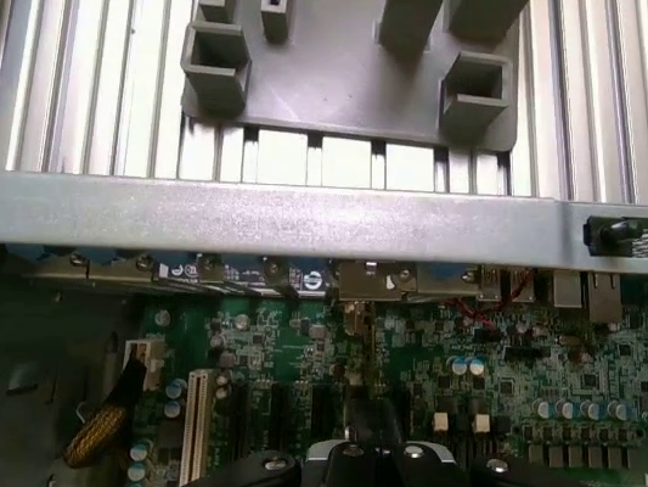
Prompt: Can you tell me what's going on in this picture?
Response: A robot gripper is reaching over a green circuit board inside an open computer case, with a grey plastic fixture on a ribbed metal surface beyond it.

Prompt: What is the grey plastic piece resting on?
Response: The grey plastic piece is resting on a ribbed silver metal surface.

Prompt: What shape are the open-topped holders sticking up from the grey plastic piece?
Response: Square, like small boxes

Prompt: Is the white connector strip seen at <201, 424> more distant from the camera than 200 mm?
Response: yes

